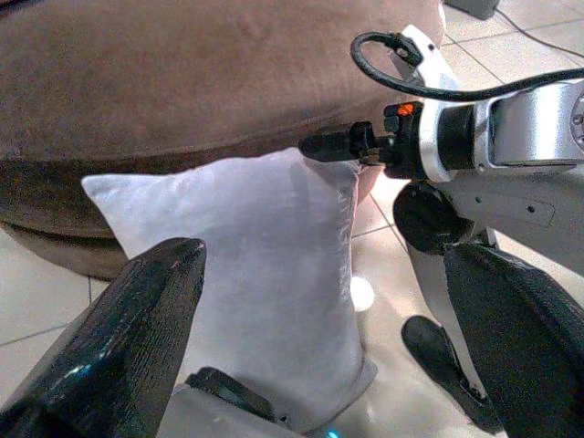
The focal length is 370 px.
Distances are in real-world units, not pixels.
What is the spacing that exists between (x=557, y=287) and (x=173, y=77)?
0.366m

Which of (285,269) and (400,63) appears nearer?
(400,63)

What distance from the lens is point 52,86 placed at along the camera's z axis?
0.331 m

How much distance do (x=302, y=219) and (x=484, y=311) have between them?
257mm

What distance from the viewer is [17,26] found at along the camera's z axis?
0.336 m

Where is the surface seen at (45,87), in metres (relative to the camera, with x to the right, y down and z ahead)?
(-0.227, -0.120, 0.330)

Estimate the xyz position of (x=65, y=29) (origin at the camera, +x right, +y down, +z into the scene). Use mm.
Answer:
(-215, -177, 339)

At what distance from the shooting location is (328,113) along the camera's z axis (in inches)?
15.90

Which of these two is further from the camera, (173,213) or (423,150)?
(173,213)

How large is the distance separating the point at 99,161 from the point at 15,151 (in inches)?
2.77

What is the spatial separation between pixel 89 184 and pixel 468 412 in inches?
24.51

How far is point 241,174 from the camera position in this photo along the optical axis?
1.041 ft

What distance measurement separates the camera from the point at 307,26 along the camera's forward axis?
40.2 cm

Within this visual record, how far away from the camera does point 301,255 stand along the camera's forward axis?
1.159 feet

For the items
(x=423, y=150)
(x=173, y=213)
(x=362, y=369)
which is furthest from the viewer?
(x=362, y=369)

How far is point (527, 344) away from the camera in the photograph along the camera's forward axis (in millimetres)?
69

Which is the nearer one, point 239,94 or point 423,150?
point 423,150

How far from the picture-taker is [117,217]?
327 millimetres

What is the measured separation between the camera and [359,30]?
0.416 meters

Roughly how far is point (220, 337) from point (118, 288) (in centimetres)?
31.8

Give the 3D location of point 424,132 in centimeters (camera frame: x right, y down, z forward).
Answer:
(8.5, -5.8, 24.6)

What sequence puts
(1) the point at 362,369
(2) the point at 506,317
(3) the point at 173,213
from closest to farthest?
(2) the point at 506,317 → (3) the point at 173,213 → (1) the point at 362,369

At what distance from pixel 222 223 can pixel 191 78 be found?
15.4 centimetres
